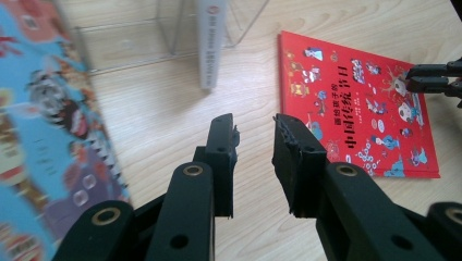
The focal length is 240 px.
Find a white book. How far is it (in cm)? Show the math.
Location: (210, 44)
Edge pixels: (198, 45), (221, 45)
Apparent size = 221 - 198 = 23 px
Real size: about 1.7 cm
Distance from the camera = focal length * real size / apparent size = 240 * 1.7 / 23 = 17.7 cm
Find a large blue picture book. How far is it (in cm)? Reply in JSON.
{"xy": [44, 135], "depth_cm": 13.5}
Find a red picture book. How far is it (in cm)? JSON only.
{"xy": [353, 109], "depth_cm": 30.2}
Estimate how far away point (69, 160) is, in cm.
14.7
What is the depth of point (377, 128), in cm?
30.9
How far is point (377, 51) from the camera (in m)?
0.363
